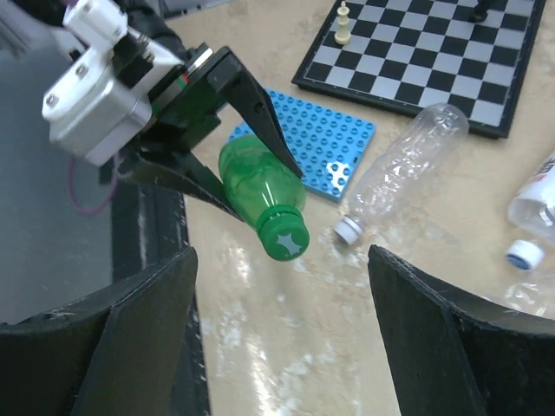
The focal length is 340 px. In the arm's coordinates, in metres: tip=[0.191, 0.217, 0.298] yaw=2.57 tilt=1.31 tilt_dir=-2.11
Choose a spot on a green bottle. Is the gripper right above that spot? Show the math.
Green bottle: pixel (264, 192)
Spot straight below the gripper: (314, 326)
Offset right in the image ≈ -0.021 m
Offset up in the image ≈ 0.065 m
Image right, in the arm's axes = (cos(yaw), sin(yaw)) = (cos(2.57), sin(2.57)) = (-0.841, 0.541)
Image up, in the arm's axes = (-sin(yaw), cos(yaw)) = (-0.541, -0.841)
Move = offset right × image right + offset up × image up = -0.021 × (-0.841, 0.541) + 0.065 × (-0.541, -0.841) = (-0.018, -0.066) m
Goal = tip + move = (0.191, 0.217) + (-0.018, -0.066) = (0.173, 0.151) m
Length of the move = √((-0.018)² + (-0.066)²) = 0.068 m
Lined up (within 0.02 m)? 0.068 ≥ 0.02, so no
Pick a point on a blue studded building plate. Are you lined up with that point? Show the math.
Blue studded building plate: pixel (328, 140)
Spot straight below the gripper: (314, 326)
Offset right in the image ≈ 0.030 m
Offset up in the image ≈ 0.246 m
Image right, in the arm's axes = (cos(yaw), sin(yaw)) = (cos(2.57), sin(2.57)) = (-0.841, 0.541)
Image up, in the arm's axes = (-sin(yaw), cos(yaw)) = (-0.541, -0.841)
Move = offset right × image right + offset up × image up = 0.030 × (-0.841, 0.541) + 0.246 × (-0.541, -0.841) = (-0.158, -0.191) m
Goal = tip + move = (0.191, 0.217) + (-0.158, -0.191) = (0.033, 0.026) m
Length of the move = √((-0.158)² + (-0.191)²) = 0.248 m
Lined up (within 0.02 m)? 0.248 ≥ 0.02, so no
